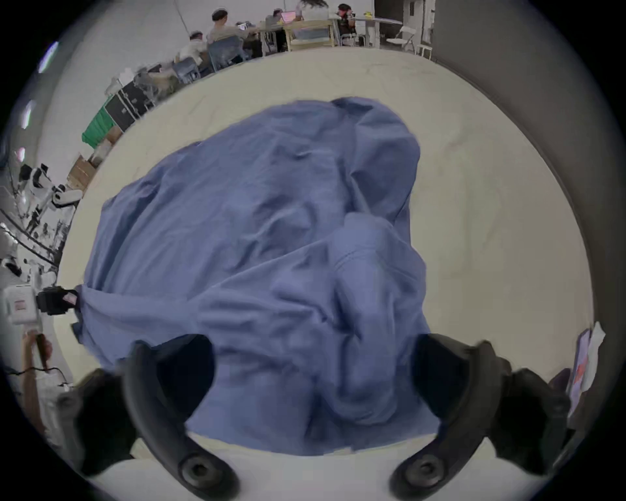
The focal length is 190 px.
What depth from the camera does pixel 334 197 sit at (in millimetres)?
164

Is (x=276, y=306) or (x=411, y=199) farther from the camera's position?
(x=411, y=199)

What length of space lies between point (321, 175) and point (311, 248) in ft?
0.263

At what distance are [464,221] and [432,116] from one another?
0.216 metres

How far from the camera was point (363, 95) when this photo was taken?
0.254 m

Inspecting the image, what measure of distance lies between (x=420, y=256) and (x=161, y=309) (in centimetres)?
26.7

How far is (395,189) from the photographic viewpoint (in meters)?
0.157

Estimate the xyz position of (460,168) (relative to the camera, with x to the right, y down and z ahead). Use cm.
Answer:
(18.7, -10.4, 17.1)

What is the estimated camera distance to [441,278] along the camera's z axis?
13.2 centimetres

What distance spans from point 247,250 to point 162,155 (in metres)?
0.368

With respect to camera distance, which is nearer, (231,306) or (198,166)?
(231,306)

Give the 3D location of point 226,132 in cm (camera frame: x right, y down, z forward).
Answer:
(-14.9, -20.5, 25.7)

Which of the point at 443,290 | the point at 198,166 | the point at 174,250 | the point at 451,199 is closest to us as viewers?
the point at 443,290

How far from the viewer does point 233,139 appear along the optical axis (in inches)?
9.53

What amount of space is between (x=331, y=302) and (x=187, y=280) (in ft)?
0.484

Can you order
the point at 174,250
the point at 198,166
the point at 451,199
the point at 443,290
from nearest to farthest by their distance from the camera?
1. the point at 443,290
2. the point at 451,199
3. the point at 174,250
4. the point at 198,166

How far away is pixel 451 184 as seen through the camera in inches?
6.43

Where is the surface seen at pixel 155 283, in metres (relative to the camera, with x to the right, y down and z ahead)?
(-0.190, 0.039, 0.169)

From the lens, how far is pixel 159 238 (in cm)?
19.2

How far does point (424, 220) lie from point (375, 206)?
1.96 inches

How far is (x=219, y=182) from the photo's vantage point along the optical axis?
20.6 cm

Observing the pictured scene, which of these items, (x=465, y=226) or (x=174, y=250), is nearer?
(x=465, y=226)

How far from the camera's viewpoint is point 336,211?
0.521 ft
